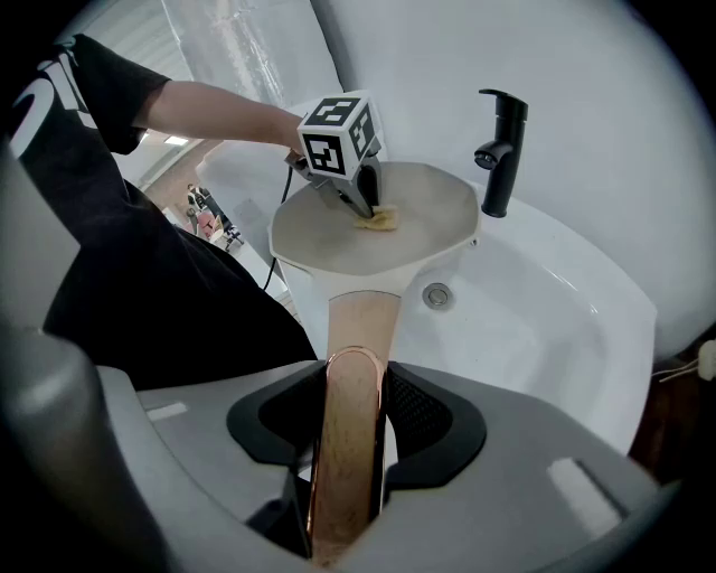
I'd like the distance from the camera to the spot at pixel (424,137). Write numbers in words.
thirty-two centimetres

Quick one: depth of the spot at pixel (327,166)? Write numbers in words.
nineteen centimetres

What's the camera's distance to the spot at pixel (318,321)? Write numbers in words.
twenty-one centimetres

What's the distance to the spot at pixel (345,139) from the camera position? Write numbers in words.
fourteen centimetres

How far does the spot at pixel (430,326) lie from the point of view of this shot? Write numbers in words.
eighteen centimetres

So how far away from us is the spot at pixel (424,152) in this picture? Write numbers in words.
thirty-six centimetres

